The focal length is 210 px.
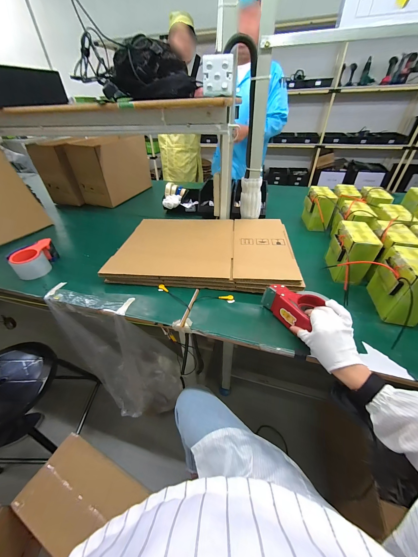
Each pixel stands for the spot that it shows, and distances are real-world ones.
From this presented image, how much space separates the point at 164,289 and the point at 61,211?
1.057m

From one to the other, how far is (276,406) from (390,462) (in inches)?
17.64

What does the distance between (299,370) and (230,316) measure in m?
0.612

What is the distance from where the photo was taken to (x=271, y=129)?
1.265 metres

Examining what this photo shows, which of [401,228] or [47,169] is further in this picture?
[47,169]

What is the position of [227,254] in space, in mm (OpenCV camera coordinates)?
(63, -78, 701)

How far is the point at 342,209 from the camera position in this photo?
2.655 ft

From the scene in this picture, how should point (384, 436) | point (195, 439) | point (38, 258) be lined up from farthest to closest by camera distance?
point (38, 258)
point (195, 439)
point (384, 436)

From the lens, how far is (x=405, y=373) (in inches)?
17.52

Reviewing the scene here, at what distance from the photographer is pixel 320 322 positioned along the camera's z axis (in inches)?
17.18

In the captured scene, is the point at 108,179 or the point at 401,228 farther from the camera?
the point at 108,179

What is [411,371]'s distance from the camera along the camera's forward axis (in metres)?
0.454

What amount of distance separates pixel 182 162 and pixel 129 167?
0.673m

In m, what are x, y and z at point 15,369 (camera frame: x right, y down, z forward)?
(-0.711, 0.334, 0.775)

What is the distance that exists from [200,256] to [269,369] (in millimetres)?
710

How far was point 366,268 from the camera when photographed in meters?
0.632

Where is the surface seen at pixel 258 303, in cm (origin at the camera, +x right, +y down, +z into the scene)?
(14.2, 7.1, 60.1)

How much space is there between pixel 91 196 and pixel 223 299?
1.093 meters

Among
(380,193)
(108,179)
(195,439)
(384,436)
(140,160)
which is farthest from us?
(140,160)

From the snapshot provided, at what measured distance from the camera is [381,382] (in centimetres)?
37.6

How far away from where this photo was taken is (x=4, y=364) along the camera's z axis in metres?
0.814

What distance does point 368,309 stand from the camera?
1.920ft

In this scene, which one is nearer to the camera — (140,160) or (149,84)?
(149,84)
